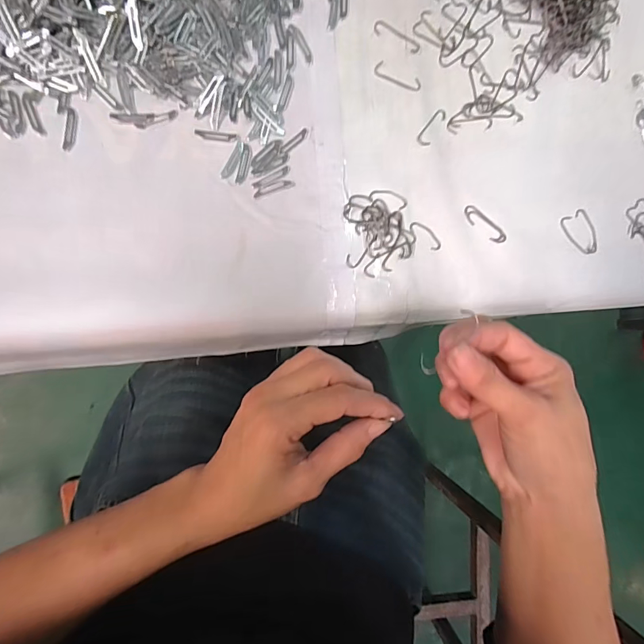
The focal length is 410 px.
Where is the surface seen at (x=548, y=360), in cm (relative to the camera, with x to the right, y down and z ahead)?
(12.9, 2.2, 23.0)

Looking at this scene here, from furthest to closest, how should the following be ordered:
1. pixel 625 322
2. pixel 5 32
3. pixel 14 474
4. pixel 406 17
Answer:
pixel 625 322
pixel 14 474
pixel 406 17
pixel 5 32

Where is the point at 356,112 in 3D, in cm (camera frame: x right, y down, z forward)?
(2.9, -17.6, 34.7)

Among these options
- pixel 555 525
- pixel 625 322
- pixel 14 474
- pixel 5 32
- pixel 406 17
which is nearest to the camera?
pixel 555 525

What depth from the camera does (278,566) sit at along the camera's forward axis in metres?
0.48

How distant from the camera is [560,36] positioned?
0.36 m

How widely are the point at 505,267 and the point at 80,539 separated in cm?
37.8

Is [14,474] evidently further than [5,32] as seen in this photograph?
Yes

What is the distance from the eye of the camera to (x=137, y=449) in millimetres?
378

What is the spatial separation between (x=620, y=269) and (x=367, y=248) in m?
0.25

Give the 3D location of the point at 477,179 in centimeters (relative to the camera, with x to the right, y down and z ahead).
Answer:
(13.8, -12.6, 36.1)

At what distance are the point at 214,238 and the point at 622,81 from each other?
398 mm

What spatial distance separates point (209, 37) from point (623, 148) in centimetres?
37.8

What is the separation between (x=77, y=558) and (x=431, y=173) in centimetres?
37.2

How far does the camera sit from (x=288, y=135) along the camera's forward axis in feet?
1.11

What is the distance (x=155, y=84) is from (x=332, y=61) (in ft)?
0.47

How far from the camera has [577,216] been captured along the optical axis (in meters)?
0.38

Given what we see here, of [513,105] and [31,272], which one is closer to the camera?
[31,272]

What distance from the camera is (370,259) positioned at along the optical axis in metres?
0.35

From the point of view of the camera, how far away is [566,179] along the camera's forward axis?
0.37m

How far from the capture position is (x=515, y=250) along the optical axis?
0.37 metres

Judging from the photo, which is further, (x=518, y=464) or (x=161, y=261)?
(x=161, y=261)

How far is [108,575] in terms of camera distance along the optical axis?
225 millimetres
